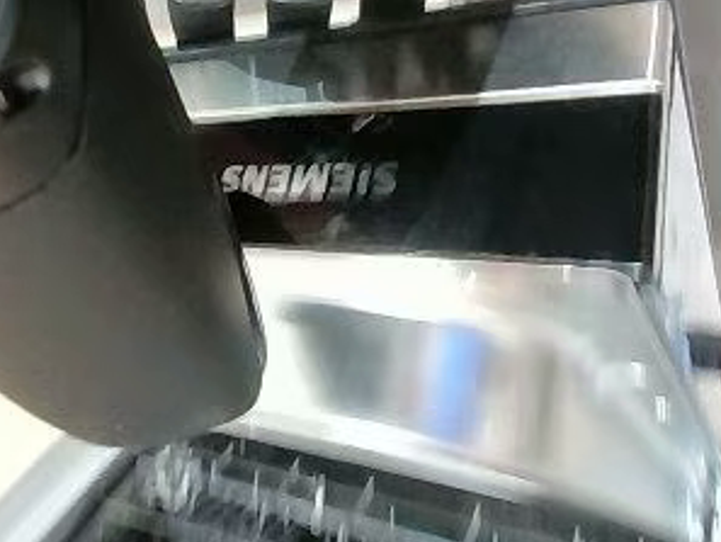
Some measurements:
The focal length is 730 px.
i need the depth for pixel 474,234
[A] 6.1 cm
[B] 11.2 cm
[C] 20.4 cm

[B] 11.2 cm

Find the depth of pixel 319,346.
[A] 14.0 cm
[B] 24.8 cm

[A] 14.0 cm

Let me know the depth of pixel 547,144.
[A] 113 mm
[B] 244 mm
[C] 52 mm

[A] 113 mm

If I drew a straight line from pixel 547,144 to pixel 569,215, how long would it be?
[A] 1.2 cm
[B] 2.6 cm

[A] 1.2 cm

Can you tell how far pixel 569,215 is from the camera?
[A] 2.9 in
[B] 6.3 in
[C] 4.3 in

[C] 4.3 in

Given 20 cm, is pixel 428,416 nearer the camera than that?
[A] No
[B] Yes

[B] Yes

